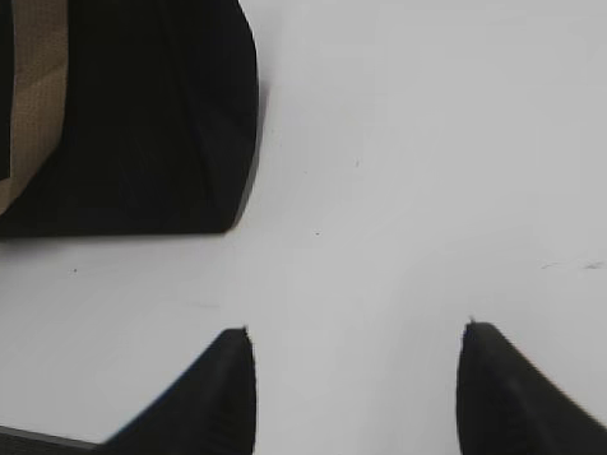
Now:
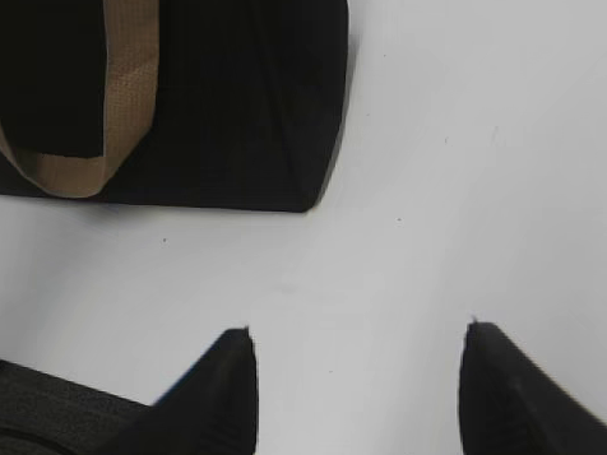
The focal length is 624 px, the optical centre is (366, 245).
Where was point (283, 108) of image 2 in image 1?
[195, 114]
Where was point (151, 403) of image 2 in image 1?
[59, 435]
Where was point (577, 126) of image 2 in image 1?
[475, 144]
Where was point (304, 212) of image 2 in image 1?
[222, 233]
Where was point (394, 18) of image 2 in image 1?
[301, 65]
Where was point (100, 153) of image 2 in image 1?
[6, 175]
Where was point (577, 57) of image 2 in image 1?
[469, 89]
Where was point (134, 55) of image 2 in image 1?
[43, 61]
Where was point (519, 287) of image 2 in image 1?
[438, 284]
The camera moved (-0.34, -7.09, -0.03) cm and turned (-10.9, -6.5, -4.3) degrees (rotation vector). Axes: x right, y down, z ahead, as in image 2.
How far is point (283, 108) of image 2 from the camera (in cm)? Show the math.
Same point in image 1: (195, 114)
Lens distortion: small
With the camera's turn undone = (195, 114) rotated by (10.9, 6.5, 4.3) degrees = (276, -22)
Disparity in y = -22 - 108 = -130 px
Pixels from centre = -22 - 245 = -267 px
Depth = (focal length * move down - pixels from centre * move ahead) / disparity = (624 * (-7.09) - (-267) * (-0.03)) / (-130) = (-4424.16 - 8.01) / (-130) = -4432.17 / (-130) = 34.1 cm
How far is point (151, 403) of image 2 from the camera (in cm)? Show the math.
Same point in image 1: (59, 435)
Lens distortion: small
With the camera's turn undone = (59, 435) rotated by (10.9, 6.5, 4.3) degrees = (143, 286)
Disparity in y = 286 - 403 = -117 px
Pixels from centre = 286 - 245 = 41 px
Depth = (focal length * move down - pixels from centre * move ahead) / disparity = (624 * (-7.09) - 41 * (-0.03)) / (-117) = (-4424.16 - (-1.23)) / (-117) = -4422.93 / (-117) = 37.8 cm
